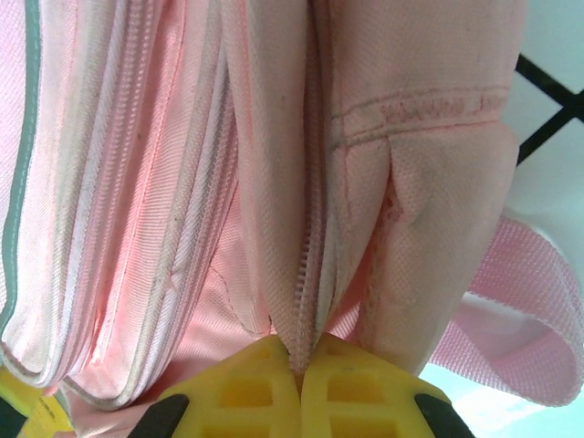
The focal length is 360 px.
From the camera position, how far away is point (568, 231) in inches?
3.99

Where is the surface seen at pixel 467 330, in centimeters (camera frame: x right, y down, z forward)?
(5.9, 3.6, 12.0)

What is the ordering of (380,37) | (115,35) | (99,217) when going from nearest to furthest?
(380,37)
(115,35)
(99,217)

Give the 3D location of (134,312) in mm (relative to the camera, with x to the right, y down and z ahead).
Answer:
(-54, 31, 123)

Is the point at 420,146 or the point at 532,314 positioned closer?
the point at 420,146

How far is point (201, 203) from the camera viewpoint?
100 mm

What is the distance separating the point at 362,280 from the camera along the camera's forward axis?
0.286ft

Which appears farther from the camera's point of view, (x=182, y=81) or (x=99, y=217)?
(x=99, y=217)

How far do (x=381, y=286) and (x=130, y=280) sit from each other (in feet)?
0.278

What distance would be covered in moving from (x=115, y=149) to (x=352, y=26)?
2.89 inches

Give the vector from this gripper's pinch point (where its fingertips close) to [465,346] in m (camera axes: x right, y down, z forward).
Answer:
(0.057, 0.007, 0.027)

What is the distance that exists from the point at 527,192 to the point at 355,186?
2.54 inches

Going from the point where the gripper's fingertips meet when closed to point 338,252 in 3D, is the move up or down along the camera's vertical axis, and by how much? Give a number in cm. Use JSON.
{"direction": "up", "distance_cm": 2.8}

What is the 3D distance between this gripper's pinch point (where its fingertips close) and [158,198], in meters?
0.060

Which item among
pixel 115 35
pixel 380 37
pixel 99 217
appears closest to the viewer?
pixel 380 37

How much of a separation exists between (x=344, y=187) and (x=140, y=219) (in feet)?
0.230

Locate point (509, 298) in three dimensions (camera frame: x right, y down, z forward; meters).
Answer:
(0.065, 0.023, 0.106)

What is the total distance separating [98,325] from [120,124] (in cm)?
8.4

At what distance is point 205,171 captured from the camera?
0.311ft

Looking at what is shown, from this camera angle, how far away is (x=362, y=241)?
2.99 inches

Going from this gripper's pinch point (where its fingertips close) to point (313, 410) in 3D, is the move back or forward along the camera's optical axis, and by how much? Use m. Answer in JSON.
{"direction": "back", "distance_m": 0.035}

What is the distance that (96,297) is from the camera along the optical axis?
0.130 m

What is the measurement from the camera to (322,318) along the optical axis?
79mm

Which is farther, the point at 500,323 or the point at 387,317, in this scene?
the point at 500,323

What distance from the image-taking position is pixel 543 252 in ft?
0.337

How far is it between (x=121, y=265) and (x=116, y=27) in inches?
2.89

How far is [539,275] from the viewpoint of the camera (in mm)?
103
